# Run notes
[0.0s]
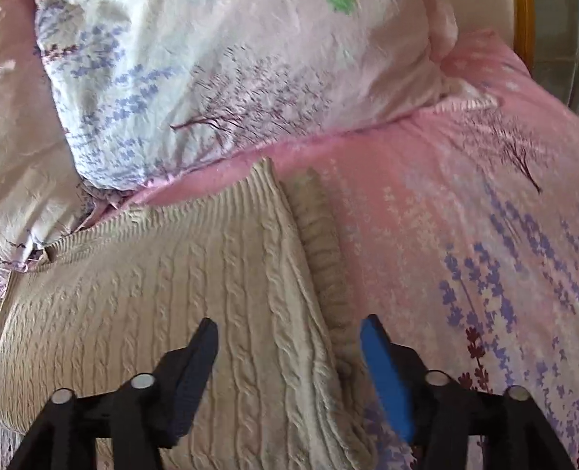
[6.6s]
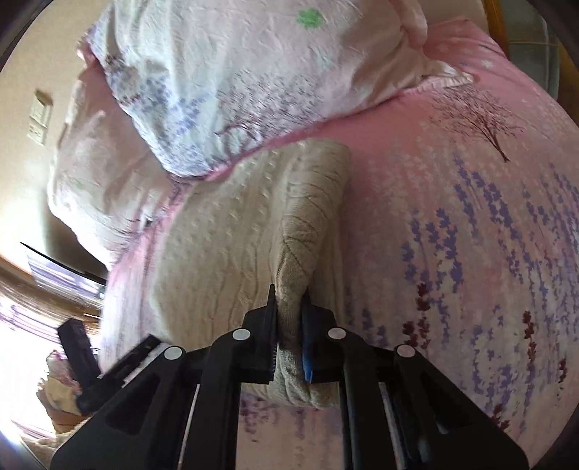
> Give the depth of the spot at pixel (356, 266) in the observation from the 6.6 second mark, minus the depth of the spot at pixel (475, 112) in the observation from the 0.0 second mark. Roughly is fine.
-81 mm
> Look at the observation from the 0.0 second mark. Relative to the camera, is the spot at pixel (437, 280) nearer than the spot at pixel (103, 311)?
yep
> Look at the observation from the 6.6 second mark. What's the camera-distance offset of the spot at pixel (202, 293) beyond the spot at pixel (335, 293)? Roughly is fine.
31 mm
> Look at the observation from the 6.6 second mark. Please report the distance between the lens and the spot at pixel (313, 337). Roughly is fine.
78 mm
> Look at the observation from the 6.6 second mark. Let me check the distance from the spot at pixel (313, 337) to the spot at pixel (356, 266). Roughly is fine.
97 mm
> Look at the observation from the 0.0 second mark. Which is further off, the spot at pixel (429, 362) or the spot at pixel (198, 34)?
the spot at pixel (198, 34)
